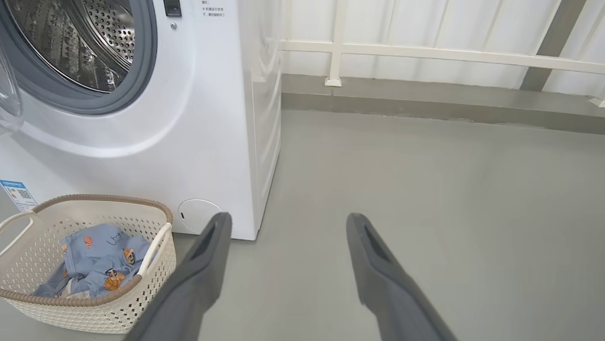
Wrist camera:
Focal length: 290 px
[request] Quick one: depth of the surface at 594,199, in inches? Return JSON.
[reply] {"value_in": 31.4}
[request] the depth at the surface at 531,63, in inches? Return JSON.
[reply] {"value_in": 44.8}
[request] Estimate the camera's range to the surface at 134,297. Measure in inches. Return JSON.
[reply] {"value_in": 15.4}
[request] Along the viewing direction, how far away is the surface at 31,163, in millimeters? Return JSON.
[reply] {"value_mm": 515}
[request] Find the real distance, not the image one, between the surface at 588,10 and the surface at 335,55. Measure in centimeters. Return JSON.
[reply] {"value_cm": 96.1}
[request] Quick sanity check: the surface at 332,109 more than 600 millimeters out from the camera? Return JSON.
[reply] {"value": true}
